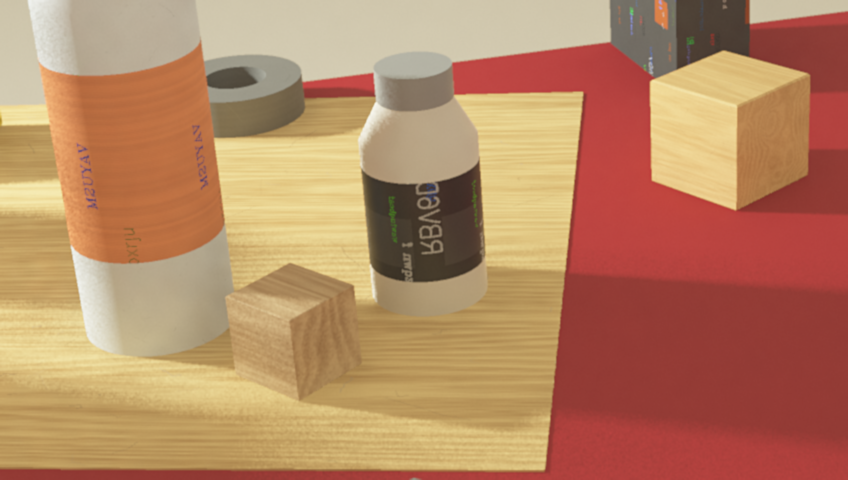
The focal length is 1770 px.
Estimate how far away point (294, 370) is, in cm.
63.4
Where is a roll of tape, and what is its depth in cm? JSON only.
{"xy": [253, 94], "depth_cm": 87.2}
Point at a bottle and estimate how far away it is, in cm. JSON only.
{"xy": [422, 190], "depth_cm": 66.8}
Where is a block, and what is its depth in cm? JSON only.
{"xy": [294, 330], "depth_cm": 62.8}
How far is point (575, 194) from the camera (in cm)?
78.6
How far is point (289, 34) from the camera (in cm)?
368.1
